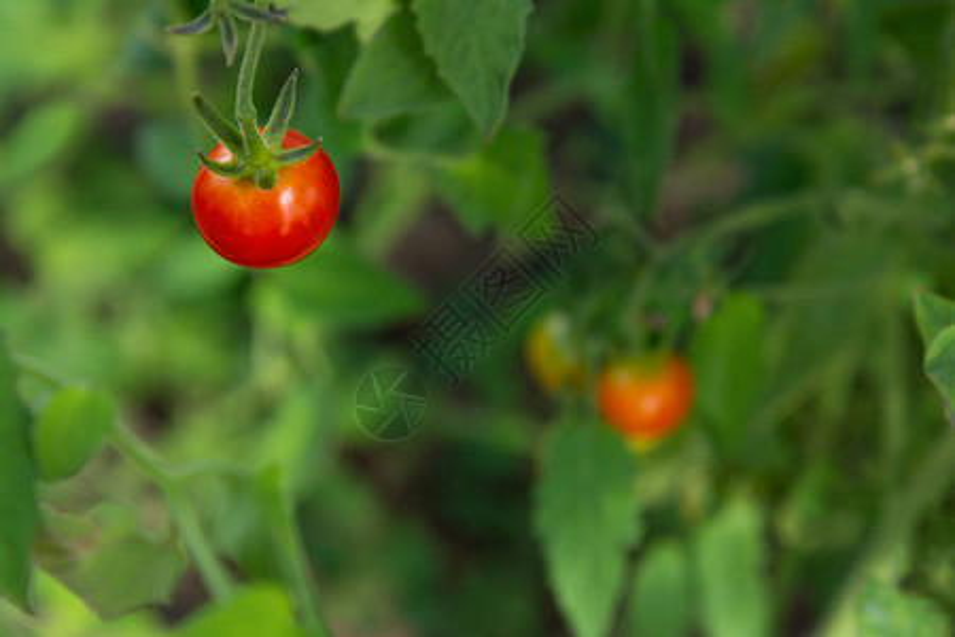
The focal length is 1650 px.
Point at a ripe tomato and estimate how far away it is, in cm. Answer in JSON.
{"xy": [268, 211], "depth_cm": 30.7}
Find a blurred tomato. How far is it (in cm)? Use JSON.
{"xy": [646, 398], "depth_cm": 43.9}
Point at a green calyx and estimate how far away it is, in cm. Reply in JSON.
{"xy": [255, 141], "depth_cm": 30.5}
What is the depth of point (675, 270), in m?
0.440
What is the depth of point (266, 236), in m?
0.308
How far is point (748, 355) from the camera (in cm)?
41.4
